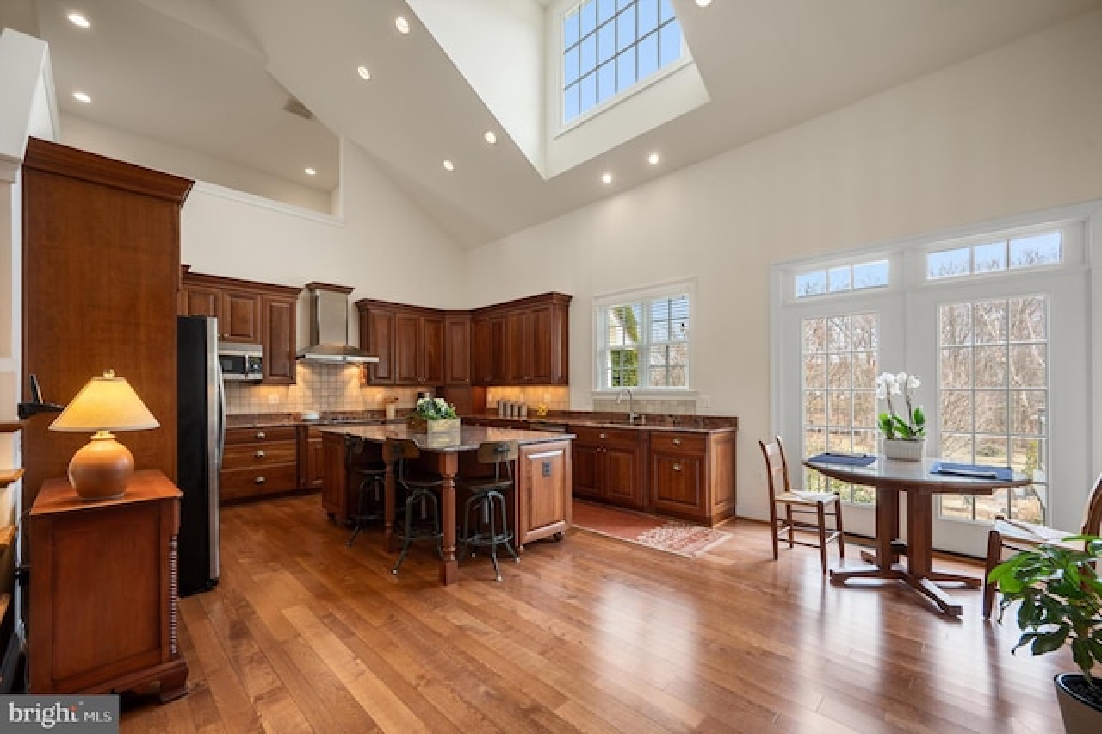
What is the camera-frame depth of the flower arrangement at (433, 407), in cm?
383.0
